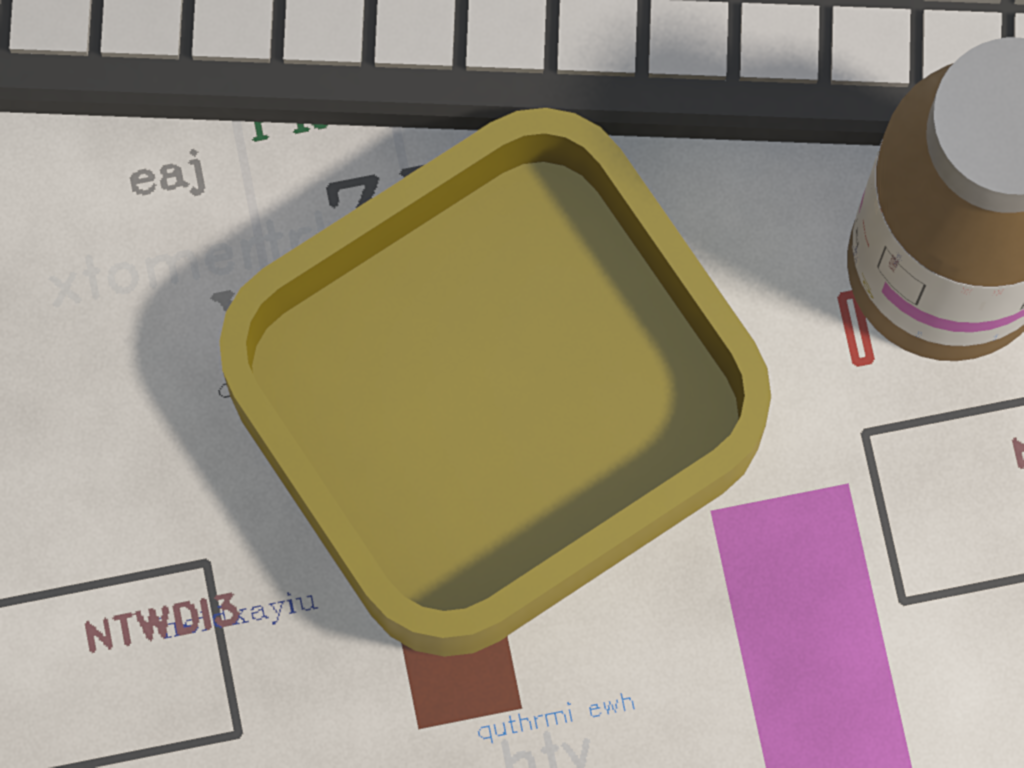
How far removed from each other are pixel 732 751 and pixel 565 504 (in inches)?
2.41

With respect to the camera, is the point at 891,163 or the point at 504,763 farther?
the point at 504,763

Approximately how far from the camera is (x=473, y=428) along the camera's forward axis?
0.832 meters

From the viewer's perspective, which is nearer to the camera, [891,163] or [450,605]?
[891,163]

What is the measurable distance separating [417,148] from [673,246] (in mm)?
65

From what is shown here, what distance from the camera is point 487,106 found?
835 mm

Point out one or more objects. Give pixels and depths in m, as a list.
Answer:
- tray [495, 380]: 0.834 m

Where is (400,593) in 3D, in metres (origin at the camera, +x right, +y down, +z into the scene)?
(-0.022, 0.042, 0.802)

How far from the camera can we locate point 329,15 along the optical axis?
83.6 centimetres

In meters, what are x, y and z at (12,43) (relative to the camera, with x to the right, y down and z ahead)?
(-0.104, -0.071, 0.835)

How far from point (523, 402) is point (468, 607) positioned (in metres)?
0.053

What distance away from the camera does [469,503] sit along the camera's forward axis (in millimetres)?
828

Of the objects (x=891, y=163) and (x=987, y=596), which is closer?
(x=891, y=163)

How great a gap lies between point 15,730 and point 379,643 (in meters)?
0.076

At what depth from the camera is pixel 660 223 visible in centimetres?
81.9

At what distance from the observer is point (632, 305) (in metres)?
0.838

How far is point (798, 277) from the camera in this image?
84.2 centimetres

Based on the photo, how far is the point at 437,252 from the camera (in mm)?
840
